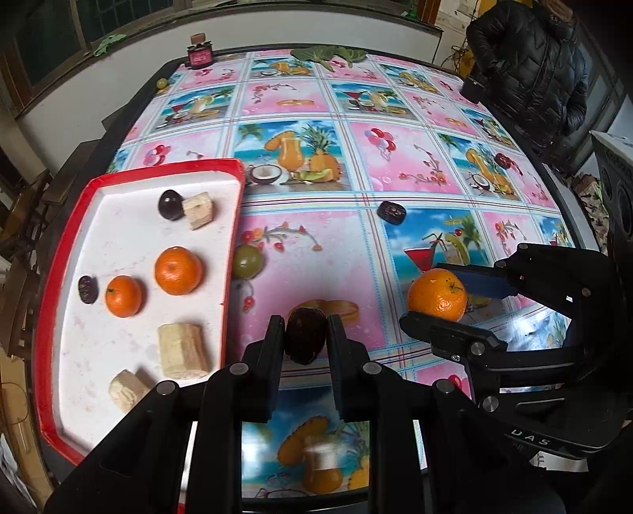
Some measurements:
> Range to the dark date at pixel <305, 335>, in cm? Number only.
11.5
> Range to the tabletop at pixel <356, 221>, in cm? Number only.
22.0
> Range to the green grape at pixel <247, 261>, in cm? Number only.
17.8
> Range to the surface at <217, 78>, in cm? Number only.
36.0
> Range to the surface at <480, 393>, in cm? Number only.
7.0
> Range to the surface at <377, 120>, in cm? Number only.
29.9
